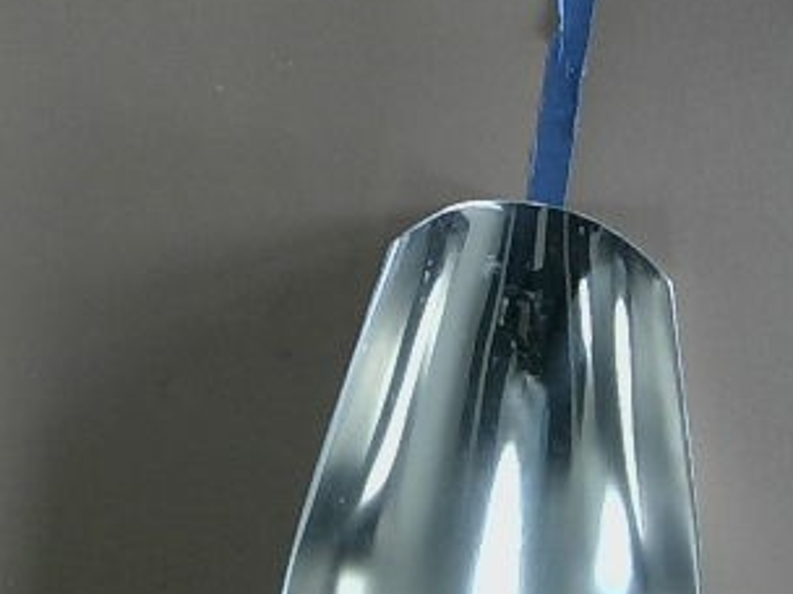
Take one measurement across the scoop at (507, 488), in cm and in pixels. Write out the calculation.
Physical span ~ 9.5 cm
Endpoints: (311, 488), (695, 488)
Span in the image = 695 - 311 = 384 px
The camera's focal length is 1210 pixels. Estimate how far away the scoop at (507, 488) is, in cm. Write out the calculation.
Depth = focal length * physical span / span in the image = 1210 * 9.5 / 384 = 29.9 cm
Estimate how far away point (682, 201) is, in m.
0.316
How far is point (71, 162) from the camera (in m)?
0.323
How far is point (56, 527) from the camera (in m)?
0.324
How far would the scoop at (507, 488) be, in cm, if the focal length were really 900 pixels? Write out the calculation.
Depth = focal length * physical span / span in the image = 900 * 9.5 / 384 = 22.3 cm
